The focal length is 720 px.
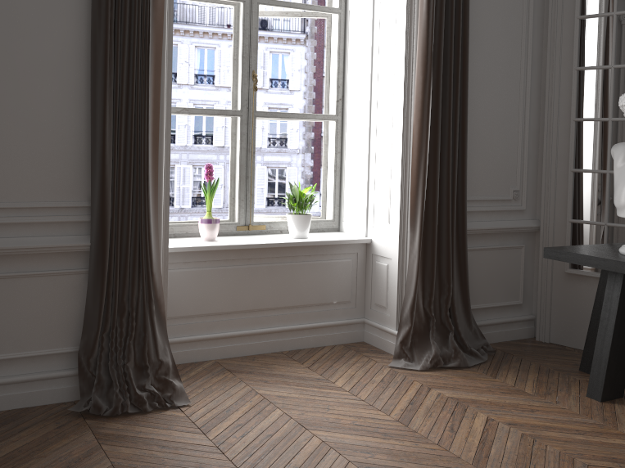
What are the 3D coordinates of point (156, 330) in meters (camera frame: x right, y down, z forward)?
(-0.78, 0.48, 3.63)

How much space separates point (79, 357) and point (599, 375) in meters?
2.66

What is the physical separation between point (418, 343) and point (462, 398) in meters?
0.63

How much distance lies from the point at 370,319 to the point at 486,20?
2096 mm

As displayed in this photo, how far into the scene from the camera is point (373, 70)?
184 inches

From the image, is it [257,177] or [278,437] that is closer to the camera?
[278,437]

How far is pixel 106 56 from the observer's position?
11.1 feet

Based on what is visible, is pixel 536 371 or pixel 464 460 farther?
pixel 536 371

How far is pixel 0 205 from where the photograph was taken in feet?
11.0

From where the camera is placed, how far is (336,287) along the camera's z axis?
4.75 metres

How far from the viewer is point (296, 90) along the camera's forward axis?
25.5 ft

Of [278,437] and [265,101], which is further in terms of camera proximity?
[265,101]

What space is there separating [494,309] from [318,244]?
1.33m

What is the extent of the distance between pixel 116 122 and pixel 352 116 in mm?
1884

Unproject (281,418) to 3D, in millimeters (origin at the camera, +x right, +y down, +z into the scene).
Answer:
(-149, 866, 3502)

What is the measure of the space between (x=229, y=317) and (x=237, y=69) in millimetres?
1612

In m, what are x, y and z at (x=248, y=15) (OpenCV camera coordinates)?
(-0.41, -1.41, 4.54)

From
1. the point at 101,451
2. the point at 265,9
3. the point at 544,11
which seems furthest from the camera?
the point at 265,9

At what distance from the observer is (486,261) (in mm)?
4886

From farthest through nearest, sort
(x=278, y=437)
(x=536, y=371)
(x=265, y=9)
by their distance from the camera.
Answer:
(x=265, y=9) > (x=536, y=371) > (x=278, y=437)

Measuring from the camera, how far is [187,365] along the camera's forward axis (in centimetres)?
425

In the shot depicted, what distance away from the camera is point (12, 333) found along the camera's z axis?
11.4ft

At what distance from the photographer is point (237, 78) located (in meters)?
4.72
